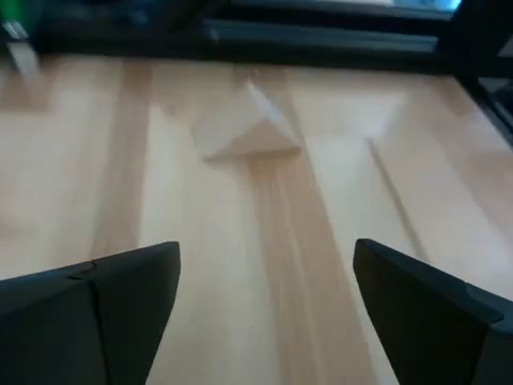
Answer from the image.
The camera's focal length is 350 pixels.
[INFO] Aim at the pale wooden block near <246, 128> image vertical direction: up
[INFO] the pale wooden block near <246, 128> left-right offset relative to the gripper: 0.4cm to the left
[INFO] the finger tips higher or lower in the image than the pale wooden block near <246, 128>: lower
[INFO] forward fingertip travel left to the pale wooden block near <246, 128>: 9.9cm
